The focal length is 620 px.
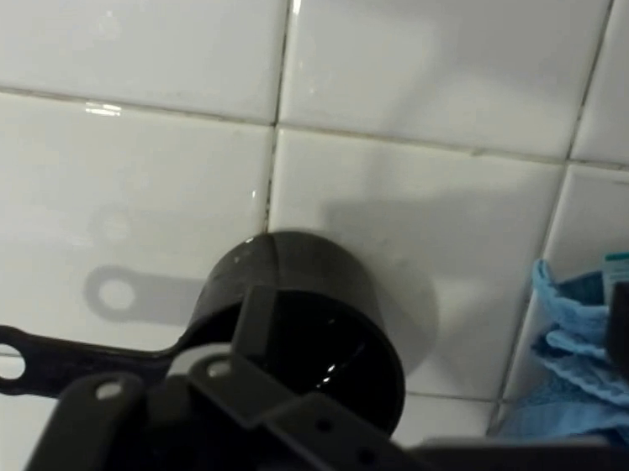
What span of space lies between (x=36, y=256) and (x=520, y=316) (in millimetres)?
196

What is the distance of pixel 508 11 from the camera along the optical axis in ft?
0.687

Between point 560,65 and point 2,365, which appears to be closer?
point 560,65

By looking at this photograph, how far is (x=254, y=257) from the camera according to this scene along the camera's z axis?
22.0cm

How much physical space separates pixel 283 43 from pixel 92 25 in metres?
0.065

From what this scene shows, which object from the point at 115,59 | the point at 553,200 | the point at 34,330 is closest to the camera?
the point at 115,59

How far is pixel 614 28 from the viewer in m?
0.212

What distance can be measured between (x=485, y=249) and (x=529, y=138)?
0.153 ft

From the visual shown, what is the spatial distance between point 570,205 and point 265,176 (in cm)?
11.8

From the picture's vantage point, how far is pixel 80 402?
0.106 m

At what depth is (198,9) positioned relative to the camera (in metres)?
0.209

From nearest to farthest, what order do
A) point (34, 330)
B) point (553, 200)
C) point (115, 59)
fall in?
point (115, 59) → point (553, 200) → point (34, 330)

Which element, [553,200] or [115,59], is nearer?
[115,59]

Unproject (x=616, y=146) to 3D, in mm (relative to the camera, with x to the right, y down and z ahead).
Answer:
(113, -33, 228)

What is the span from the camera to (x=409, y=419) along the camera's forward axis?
27.5 cm

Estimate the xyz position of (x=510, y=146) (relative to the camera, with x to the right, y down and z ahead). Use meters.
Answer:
(0.073, -0.033, 0.227)

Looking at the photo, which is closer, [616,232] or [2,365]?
[616,232]

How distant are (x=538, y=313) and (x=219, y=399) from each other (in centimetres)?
18.4

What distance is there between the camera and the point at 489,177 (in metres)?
0.232

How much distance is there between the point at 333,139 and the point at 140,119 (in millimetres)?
70

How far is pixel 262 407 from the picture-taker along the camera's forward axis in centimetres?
10.0

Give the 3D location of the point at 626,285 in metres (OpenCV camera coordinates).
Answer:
(0.077, 0.012, 0.150)

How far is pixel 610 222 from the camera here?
0.239 metres
